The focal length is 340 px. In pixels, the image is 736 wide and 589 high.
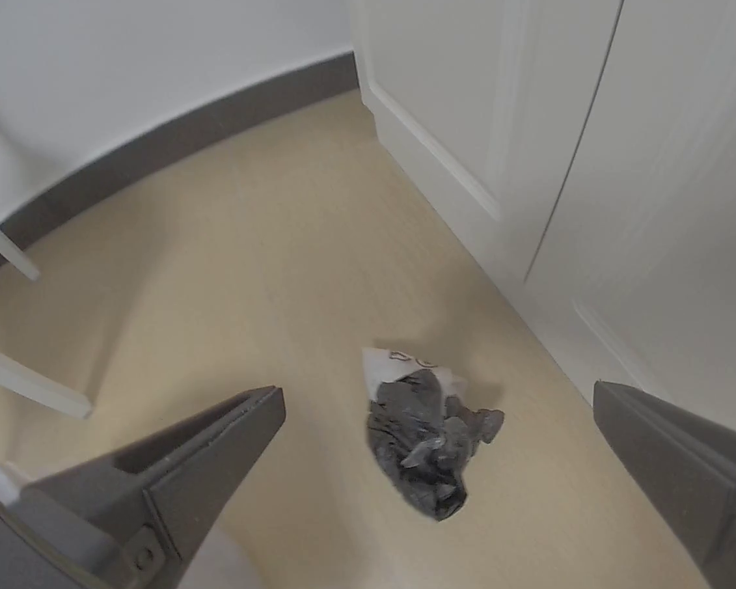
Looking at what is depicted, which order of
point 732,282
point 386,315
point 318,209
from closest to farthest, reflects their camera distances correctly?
1. point 732,282
2. point 386,315
3. point 318,209

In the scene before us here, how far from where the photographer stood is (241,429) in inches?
3.24

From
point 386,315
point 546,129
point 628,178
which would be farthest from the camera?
point 386,315

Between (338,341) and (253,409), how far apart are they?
0.327m

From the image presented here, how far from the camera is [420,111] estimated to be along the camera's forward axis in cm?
32.6

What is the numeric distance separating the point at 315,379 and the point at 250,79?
0.567 metres

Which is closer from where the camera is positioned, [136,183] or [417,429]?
[417,429]

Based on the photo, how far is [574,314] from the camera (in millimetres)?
243

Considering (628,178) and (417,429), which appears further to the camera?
(417,429)

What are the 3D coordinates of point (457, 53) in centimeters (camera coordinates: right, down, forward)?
(6.4, -18.4, 21.1)

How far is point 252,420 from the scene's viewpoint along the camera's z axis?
88 millimetres

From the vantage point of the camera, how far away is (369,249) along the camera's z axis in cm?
46.8

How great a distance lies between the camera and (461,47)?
0.201 meters

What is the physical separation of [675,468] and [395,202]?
0.484m

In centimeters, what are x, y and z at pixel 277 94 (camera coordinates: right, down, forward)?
(-20.3, -40.0, 61.9)

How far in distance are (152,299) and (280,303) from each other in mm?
220

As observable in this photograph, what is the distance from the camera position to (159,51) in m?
0.460

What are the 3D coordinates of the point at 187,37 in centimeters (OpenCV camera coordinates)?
(-34.4, -42.3, 46.0)

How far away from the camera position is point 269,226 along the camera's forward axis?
1.699 feet

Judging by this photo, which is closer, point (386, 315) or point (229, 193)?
point (386, 315)

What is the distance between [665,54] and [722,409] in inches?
7.98

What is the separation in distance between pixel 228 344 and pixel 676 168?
47.4 centimetres

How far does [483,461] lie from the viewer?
12.77 inches
